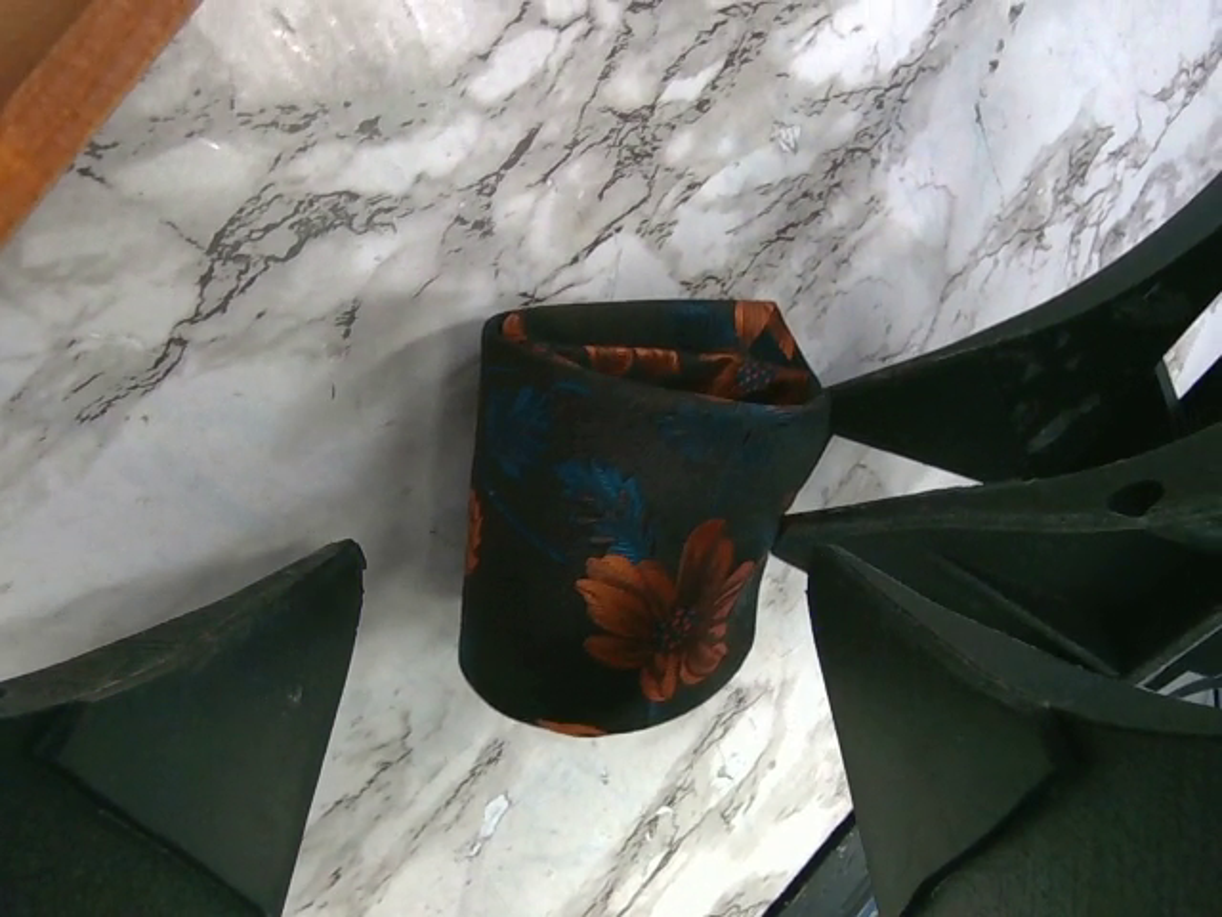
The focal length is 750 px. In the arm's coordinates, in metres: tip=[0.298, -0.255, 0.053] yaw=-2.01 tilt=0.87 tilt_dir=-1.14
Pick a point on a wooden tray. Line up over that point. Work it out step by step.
Wooden tray: pixel (73, 56)
Going straight down, the gripper lands at: (583, 562)
Error right in the image ≈ -0.073 m
Error up in the image ≈ 0.077 m
Image right, in the arm's axes = (cos(yaw), sin(yaw)) = (cos(-2.01), sin(-2.01)) = (-0.425, -0.905)
Image up, in the arm's axes = (-sin(yaw), cos(yaw)) = (0.905, -0.425)
Move = error right × image right + error up × image up = -0.073 × (-0.425, -0.905) + 0.077 × (0.905, -0.425) = (0.101, 0.033) m
New position = tip + move = (0.298, -0.255) + (0.101, 0.033) = (0.399, -0.222) m
Distance to move = √(0.101² + 0.033²) = 0.106 m
Lined up before the move (within 0.02 m)? 0.106 ≥ 0.02, so no
